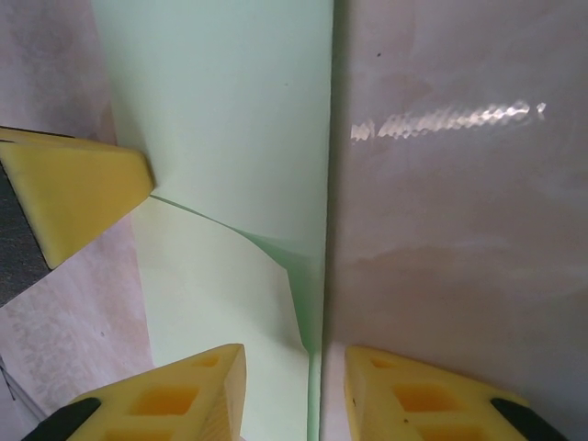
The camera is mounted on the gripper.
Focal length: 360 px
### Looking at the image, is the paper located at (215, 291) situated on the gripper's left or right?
left

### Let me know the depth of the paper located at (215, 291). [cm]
12.1

